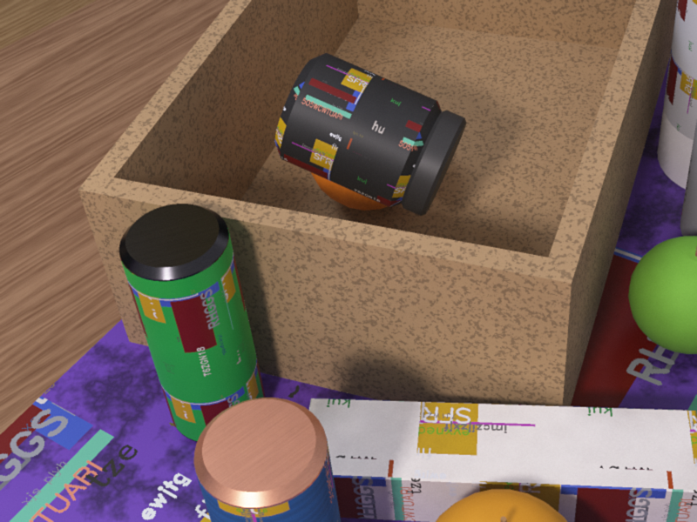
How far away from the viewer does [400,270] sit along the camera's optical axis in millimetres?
536

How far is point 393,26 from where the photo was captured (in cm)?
88.3

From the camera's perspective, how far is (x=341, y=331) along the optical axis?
1.918 ft

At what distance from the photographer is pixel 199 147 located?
673 mm

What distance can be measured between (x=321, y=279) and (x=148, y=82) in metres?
0.366

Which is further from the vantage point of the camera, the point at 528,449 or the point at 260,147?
the point at 260,147

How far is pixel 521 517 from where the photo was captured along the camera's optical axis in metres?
0.477

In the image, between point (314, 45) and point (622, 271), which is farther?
point (314, 45)

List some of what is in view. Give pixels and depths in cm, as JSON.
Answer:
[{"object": "jar", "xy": [368, 134], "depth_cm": 60.2}, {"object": "box", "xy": [510, 452], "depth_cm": 53.8}]

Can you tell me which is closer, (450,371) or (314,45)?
(450,371)

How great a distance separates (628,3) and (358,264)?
1.241 feet

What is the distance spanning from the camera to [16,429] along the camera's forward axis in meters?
0.623

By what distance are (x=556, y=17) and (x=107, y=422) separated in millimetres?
453

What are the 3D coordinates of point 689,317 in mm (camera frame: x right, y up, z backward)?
(179, -30, -581)

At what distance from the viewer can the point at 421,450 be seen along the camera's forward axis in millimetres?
544

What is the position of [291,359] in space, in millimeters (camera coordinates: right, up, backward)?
(-32, -55, -618)

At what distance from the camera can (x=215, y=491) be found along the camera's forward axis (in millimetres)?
423

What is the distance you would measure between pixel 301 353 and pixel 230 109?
18.2 centimetres
